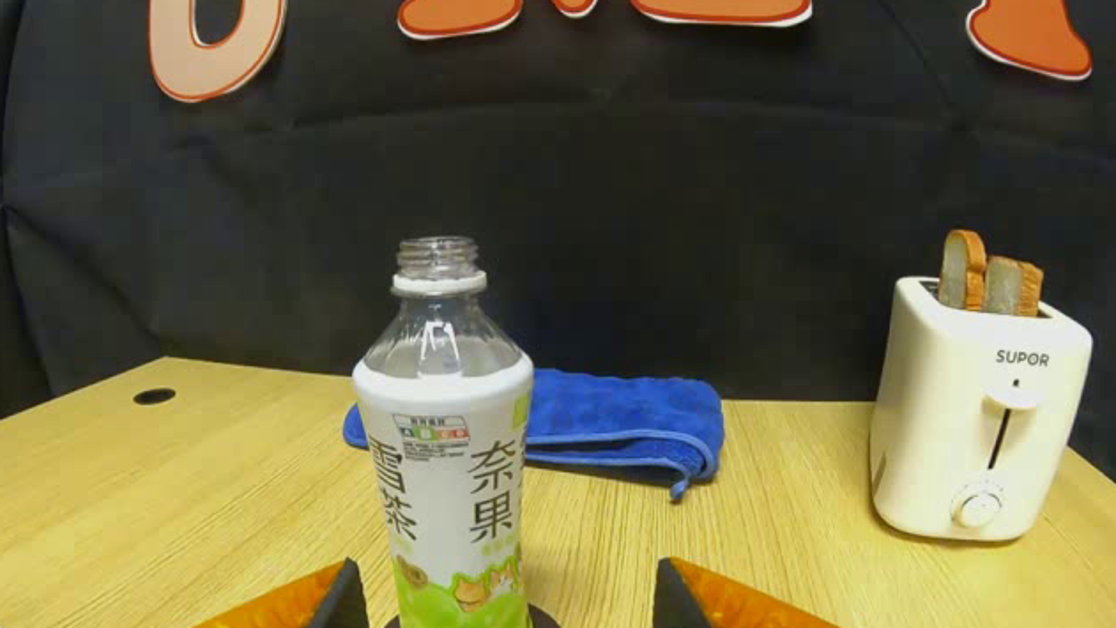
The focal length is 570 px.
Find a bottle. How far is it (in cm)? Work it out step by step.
Location: (446, 474)
Edges: (375, 464), (524, 464)
Apparent size = 524 - 375 = 149 px
True size ≈ 4.6 cm
Distance from the camera = focal length · true size / apparent size = 570 · 4.6 / 149 = 17.6 cm
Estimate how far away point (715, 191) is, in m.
0.421
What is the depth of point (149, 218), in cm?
61.4
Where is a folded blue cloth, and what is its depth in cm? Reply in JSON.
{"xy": [607, 421], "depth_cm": 39.7}
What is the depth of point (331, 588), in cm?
12.3
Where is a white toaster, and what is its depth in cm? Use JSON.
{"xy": [980, 421], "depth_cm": 21.9}
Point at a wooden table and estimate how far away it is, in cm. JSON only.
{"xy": [163, 492], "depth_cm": 36.4}
